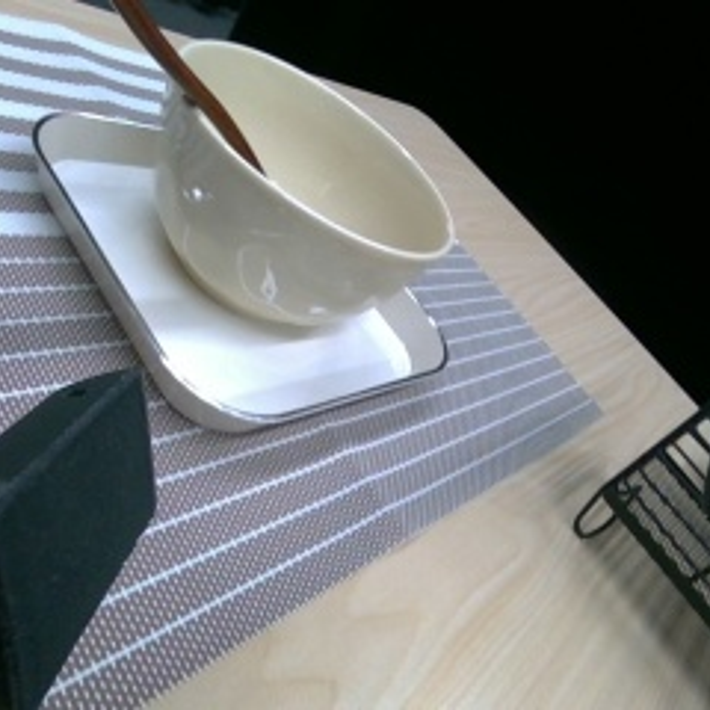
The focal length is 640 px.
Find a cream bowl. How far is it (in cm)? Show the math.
Position in the image: (306, 238)
Edges: (159, 107), (401, 289)
Size in pixels = sqrt((401 - 159)^2 + (289 - 107)^2) = 303 px
True size ≈ 10.4 cm
Distance = focal length * true size / size in pixels = 640 * 10.4 / 303 = 22.0 cm
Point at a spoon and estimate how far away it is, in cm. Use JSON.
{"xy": [149, 34], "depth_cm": 17.3}
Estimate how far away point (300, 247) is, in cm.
20.5
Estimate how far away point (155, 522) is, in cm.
17.6
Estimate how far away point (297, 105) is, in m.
0.28
